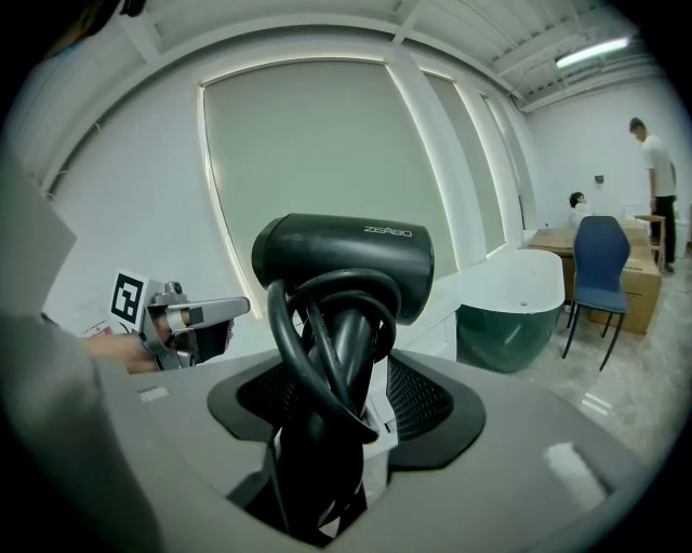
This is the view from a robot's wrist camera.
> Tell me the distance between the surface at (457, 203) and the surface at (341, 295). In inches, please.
The real-world distance between the surface at (457, 203) and the surface at (341, 295) is approximately 56.3 in.
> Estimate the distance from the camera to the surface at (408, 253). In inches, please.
Judging by eye, the surface at (408, 253) is 4.3 in from the camera.
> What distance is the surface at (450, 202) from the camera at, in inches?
The distance from the camera to the surface at (450, 202) is 45.0 in.
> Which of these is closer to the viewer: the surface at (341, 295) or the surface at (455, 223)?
Of the surface at (341, 295) and the surface at (455, 223), nearest the camera position is the surface at (341, 295).
